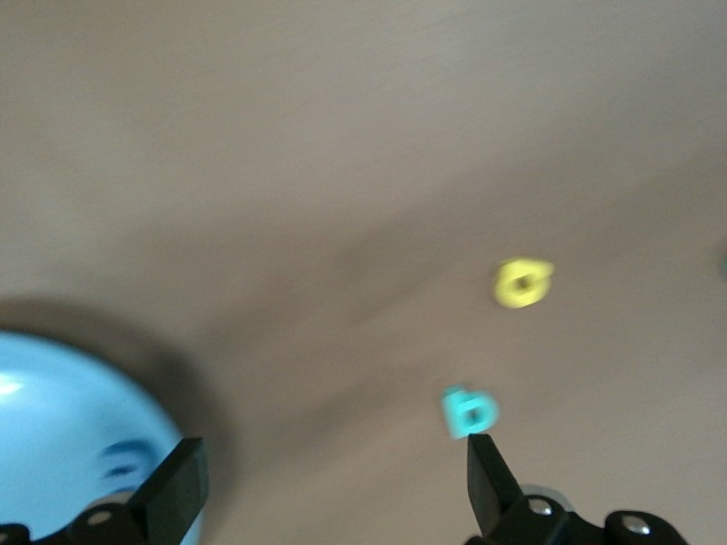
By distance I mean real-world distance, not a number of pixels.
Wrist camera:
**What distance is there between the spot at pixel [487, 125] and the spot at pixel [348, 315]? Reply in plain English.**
It comes to 0.122 m.

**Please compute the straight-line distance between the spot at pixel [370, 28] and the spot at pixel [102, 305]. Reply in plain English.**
0.189 m

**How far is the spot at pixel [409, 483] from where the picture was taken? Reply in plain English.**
The depth is 0.273 m.

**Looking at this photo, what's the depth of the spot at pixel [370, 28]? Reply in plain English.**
It's about 0.204 m away.

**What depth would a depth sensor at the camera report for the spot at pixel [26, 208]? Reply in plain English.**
About 0.205 m.

